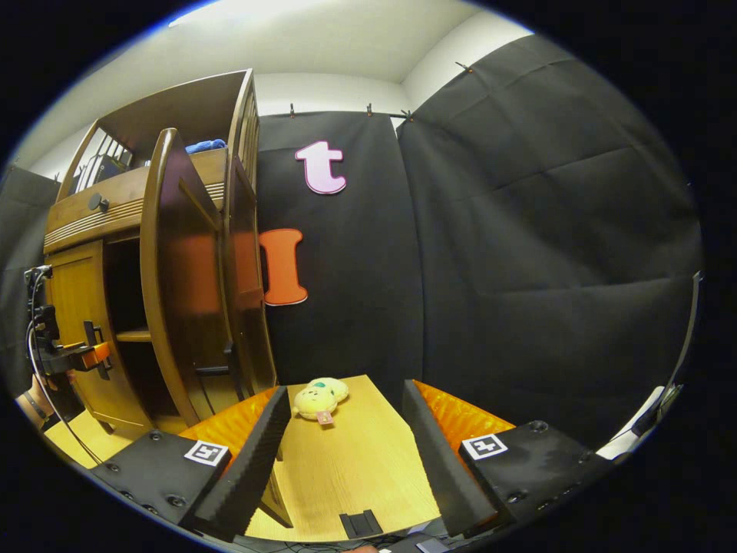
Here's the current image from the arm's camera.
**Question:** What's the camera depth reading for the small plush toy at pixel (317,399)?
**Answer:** approx. 633 millimeters

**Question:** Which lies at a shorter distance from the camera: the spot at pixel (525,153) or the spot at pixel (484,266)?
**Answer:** the spot at pixel (525,153)

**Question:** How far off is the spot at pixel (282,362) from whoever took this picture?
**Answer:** approx. 901 millimeters

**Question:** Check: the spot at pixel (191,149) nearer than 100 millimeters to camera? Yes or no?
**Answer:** no

